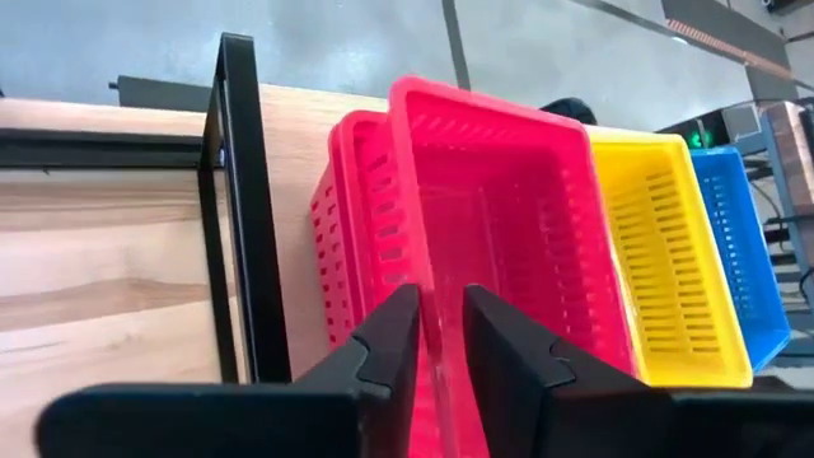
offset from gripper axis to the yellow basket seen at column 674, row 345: right: 7 in and down: 4 in
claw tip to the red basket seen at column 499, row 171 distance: 4 in
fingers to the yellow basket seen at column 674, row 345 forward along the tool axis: 5 in
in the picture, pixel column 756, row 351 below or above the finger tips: below
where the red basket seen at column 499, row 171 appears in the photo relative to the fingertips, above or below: above
